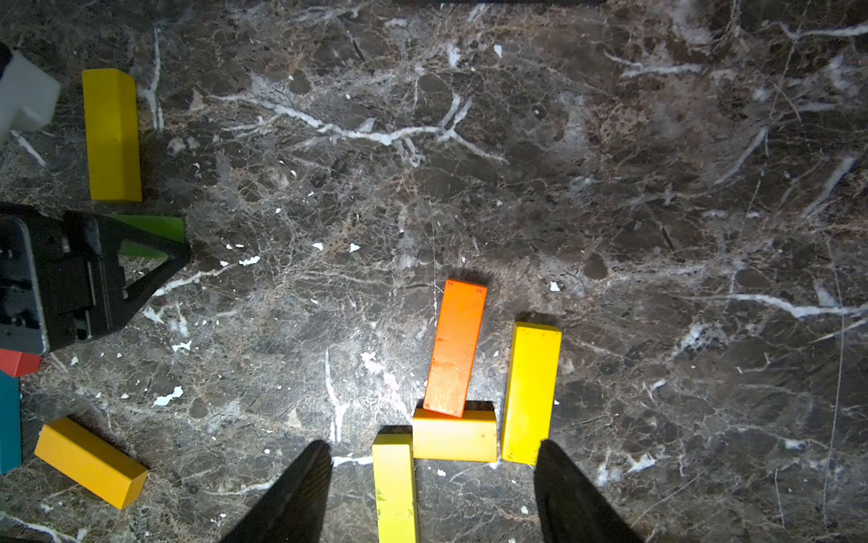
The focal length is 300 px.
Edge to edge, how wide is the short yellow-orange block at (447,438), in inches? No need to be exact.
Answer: Approximately 1 inch.
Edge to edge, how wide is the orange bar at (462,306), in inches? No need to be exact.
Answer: Approximately 1 inch.
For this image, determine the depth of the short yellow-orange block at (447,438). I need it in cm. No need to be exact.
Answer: Approximately 22 centimeters.
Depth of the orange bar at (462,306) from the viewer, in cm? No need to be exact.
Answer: Approximately 21 centimeters.
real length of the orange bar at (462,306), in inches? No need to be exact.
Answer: Approximately 3 inches.
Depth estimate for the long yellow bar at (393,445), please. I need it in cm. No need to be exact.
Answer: Approximately 22 centimeters.
